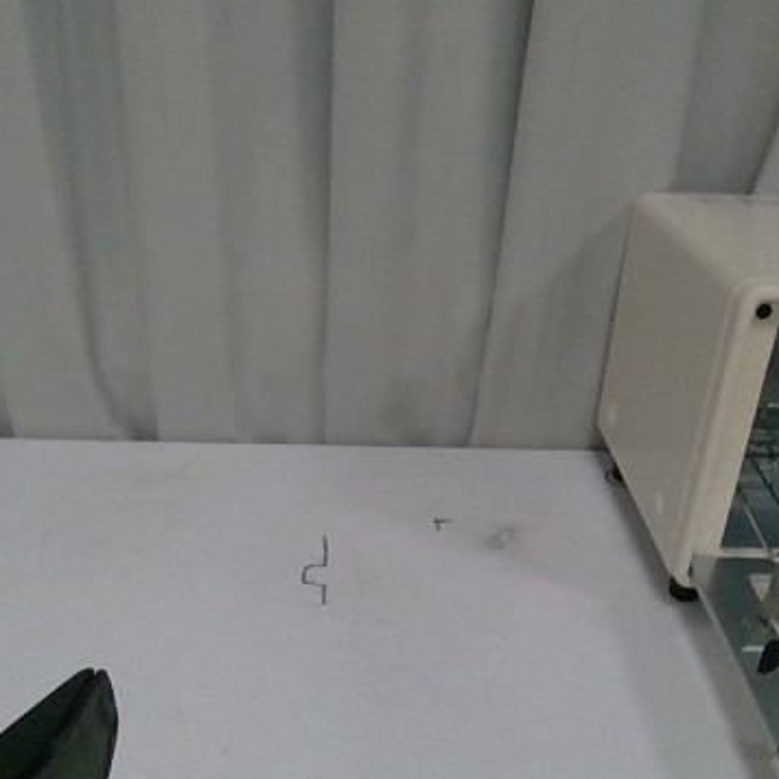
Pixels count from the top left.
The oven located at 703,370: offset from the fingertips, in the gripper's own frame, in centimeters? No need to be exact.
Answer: 16 cm right / 10 cm down / 34 cm forward
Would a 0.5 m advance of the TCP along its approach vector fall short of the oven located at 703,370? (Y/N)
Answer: N
